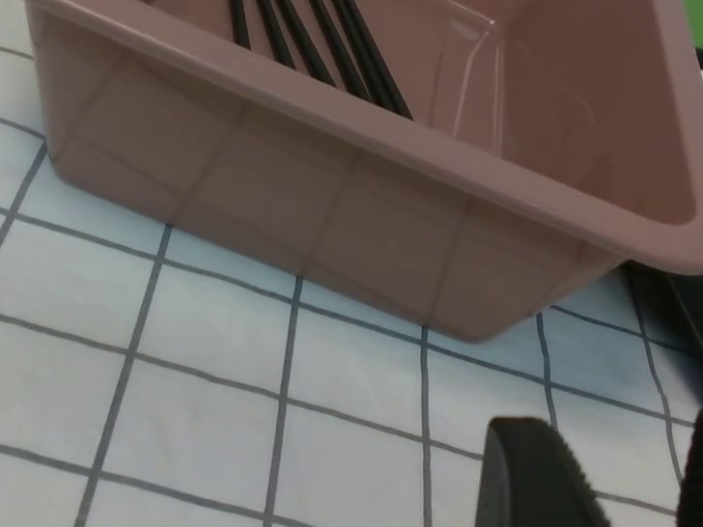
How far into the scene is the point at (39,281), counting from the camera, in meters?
Somewhere near 0.254 meters.
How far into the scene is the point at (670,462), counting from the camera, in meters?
Somewhere near 0.307 meters.
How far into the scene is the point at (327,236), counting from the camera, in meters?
Somewhere near 0.270 meters.
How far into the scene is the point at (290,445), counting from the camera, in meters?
Somewhere near 0.251 meters.
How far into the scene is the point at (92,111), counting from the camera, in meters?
Somewhere near 0.247 meters.
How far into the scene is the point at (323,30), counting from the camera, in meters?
Somewhere near 0.417 meters.
